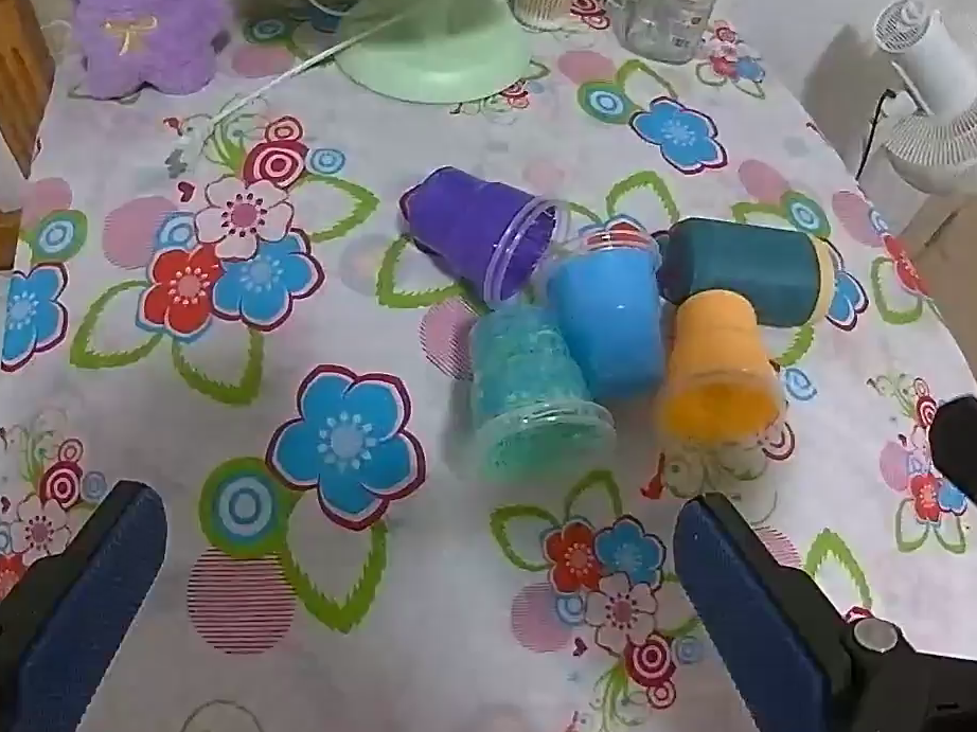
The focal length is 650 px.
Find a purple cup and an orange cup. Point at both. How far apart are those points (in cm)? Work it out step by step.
Purple cup: pixel (489, 233), depth ≈ 36.5 cm
Orange cup: pixel (712, 338), depth ≈ 33.3 cm
Difference across the image ≈ 13.6 cm
Depth difference = 36.5 - 33.3 = 3.2 cm
Straight-line distance = √(difference across the image² + depth difference²) = √(13.6² + 3.2²) = 14.0 cm
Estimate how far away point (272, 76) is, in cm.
52.6
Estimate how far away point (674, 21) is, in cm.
52.5
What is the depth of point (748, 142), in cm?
51.4
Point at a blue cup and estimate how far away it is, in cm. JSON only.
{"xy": [600, 286], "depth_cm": 34.5}
